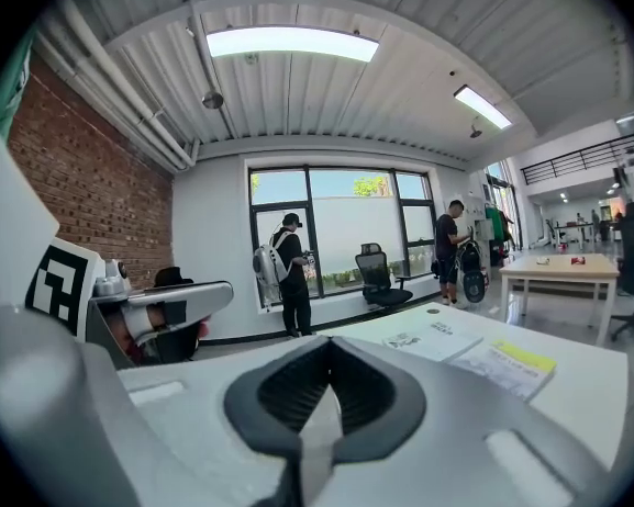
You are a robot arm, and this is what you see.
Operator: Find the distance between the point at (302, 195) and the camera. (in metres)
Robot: 2.519 metres.
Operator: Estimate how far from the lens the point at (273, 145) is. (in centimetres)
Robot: 209.3 centimetres.
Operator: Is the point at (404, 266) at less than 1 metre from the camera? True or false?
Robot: False.
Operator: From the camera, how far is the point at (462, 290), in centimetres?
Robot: 187.7 centimetres.
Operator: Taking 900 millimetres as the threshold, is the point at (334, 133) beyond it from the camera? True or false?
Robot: True.
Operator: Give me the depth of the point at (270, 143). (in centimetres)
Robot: 208.5 centimetres.
